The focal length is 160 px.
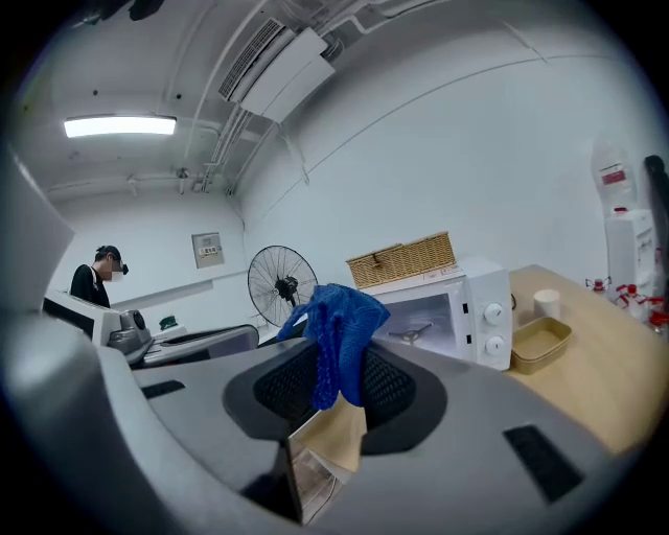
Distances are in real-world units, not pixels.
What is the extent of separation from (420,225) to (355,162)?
31.70 inches

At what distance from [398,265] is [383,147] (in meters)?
1.210

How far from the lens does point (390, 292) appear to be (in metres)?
0.382

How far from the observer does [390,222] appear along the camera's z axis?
122.5 centimetres

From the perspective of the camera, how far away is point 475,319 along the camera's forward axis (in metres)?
0.266

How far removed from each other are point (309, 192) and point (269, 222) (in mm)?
906

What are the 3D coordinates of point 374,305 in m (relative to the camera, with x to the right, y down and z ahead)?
(0.025, 0.029, 0.104)

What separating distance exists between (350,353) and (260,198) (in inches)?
105.89

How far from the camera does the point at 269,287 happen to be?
1.537 metres

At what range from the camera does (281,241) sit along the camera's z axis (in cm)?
208.6

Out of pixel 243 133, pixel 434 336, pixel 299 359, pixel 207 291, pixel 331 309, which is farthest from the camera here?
pixel 207 291

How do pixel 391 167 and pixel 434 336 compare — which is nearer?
pixel 434 336

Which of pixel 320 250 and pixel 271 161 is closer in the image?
pixel 320 250

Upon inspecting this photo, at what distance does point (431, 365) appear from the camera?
62 mm

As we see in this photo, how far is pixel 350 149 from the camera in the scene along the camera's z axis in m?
1.300

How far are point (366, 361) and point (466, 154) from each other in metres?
1.403

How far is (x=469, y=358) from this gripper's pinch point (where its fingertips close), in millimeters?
434

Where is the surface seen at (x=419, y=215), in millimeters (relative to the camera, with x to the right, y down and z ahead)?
(614, -359, 1089)

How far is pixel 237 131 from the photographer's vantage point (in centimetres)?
154.4

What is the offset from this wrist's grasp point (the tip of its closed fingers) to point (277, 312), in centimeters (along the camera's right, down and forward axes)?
(-62.4, 46.5, 145.4)

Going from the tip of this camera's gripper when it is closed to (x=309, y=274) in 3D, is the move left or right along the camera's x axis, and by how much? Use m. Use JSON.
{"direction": "left", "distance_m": 0.231}

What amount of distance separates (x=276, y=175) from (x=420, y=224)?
75.94 inches

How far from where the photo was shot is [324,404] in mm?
95

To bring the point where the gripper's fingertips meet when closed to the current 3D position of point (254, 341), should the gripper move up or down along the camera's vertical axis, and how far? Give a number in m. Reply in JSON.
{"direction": "down", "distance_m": 0.031}

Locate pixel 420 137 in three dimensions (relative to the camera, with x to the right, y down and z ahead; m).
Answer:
(0.637, -0.971, 0.946)

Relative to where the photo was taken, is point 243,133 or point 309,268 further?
point 243,133

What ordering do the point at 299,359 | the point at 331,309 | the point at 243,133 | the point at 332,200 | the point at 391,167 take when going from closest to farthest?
the point at 299,359
the point at 331,309
the point at 391,167
the point at 332,200
the point at 243,133
